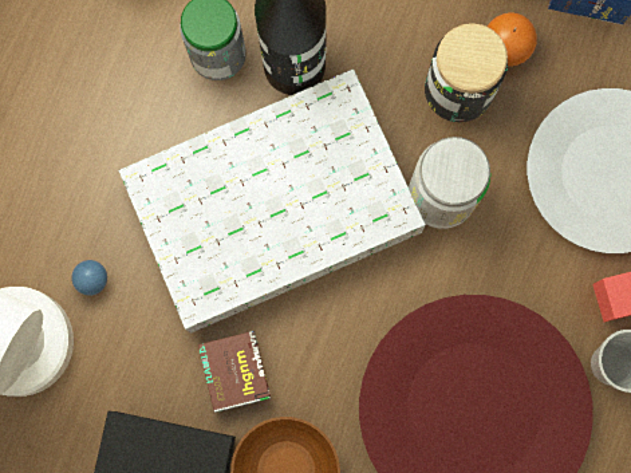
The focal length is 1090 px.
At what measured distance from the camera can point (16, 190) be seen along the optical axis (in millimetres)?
1321

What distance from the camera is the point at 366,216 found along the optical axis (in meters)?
1.255

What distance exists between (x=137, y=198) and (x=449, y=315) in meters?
0.388

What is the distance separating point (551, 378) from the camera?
1.270 meters

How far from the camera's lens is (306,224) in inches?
49.37

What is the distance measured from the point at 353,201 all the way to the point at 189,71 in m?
0.271

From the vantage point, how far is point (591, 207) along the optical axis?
1.309 meters

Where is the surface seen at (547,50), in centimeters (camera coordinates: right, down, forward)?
(28.1, -22.6, 134.5)

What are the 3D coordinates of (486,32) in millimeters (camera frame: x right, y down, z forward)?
(189, -224, 1219)

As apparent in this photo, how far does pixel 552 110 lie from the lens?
51.81 inches

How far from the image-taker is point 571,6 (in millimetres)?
1329

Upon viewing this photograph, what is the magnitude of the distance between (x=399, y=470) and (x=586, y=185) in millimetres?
403

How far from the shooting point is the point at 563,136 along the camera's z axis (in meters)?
1.318

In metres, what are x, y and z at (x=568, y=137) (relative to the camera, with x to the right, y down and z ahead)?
(0.302, -0.118, 1.320)

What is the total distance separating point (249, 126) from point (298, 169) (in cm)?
7.6

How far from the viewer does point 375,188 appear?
1260mm
